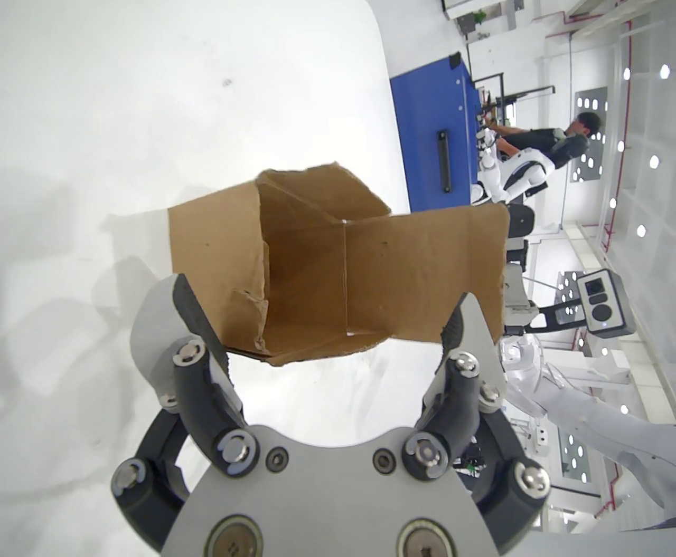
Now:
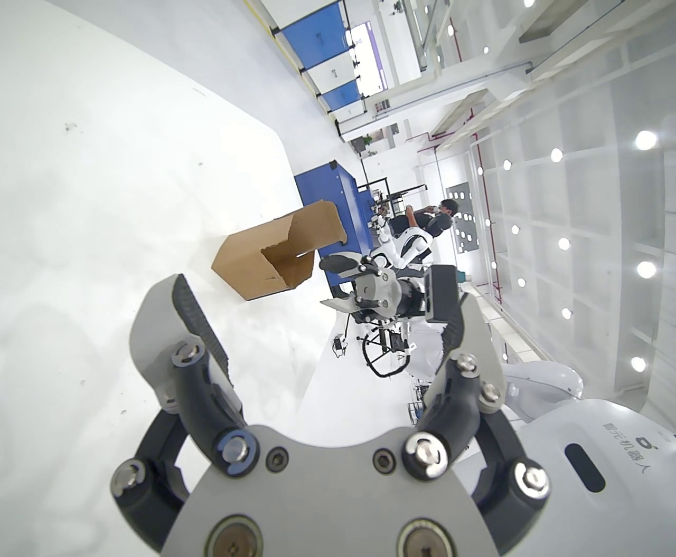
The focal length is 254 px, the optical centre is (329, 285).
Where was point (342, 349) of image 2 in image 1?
hidden
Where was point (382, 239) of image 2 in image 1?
[485, 164]
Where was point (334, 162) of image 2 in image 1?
[455, 57]
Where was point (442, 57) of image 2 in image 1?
out of view
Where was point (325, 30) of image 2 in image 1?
out of view
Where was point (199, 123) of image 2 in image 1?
out of view
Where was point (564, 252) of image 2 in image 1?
out of view
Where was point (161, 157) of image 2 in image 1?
[136, 85]
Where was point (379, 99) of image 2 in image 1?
out of view
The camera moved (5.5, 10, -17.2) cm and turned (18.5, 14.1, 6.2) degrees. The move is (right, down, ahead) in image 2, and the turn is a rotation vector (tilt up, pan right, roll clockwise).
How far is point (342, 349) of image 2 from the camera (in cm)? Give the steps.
Same point in image 1: hidden, so can't triangulate
Estimated depth ≈ 327.3 cm
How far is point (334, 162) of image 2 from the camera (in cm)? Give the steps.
Same point in image 1: (455, 57)
Lens distortion: too large to triangulate
Estimated depth ≈ 80.9 cm
